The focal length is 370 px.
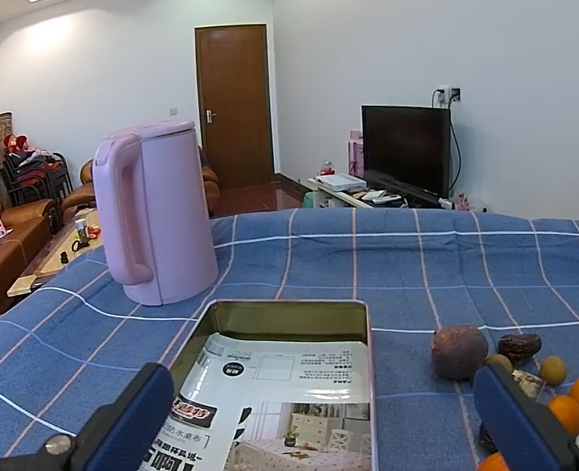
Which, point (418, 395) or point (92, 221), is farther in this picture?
point (92, 221)

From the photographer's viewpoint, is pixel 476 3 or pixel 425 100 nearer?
pixel 476 3

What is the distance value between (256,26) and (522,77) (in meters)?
3.63

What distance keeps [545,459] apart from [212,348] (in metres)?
0.31

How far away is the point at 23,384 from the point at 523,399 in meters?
0.39

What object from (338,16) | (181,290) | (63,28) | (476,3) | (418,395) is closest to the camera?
(418,395)

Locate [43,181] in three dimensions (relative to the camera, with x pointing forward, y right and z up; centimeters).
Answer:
(313.2, -256.1, 59.6)

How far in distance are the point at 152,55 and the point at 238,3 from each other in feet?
3.96

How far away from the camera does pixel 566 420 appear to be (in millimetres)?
173

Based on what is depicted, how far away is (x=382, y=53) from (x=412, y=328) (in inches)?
86.97

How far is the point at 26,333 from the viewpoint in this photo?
0.32 metres

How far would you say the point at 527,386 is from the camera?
20.7cm

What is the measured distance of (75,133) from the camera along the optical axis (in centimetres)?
356.7

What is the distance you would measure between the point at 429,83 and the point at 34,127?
4.09 meters

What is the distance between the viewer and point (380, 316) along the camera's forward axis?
37.1 cm

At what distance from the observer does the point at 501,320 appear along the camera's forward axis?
33.5 centimetres

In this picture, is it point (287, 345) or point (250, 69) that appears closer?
point (287, 345)

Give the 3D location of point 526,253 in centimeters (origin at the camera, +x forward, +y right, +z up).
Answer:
(42.6, 32.5, -2.1)

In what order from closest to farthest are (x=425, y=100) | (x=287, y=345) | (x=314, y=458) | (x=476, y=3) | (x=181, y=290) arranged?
(x=314, y=458) → (x=287, y=345) → (x=181, y=290) → (x=476, y=3) → (x=425, y=100)

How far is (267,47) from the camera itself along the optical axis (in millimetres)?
4073

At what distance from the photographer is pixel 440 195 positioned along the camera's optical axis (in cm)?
164.2

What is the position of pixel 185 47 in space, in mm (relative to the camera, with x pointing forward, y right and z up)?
(3751, -1251, 2200)

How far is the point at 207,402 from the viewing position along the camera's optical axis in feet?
0.87
